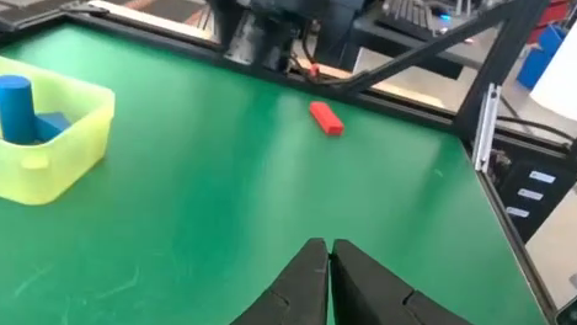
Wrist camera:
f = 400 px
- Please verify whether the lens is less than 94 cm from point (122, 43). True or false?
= true
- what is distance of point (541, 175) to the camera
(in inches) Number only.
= 28.0
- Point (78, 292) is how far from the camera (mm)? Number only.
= 288
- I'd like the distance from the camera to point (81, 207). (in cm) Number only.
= 35.7
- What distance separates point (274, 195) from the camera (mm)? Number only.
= 441
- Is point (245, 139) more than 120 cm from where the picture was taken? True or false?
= false
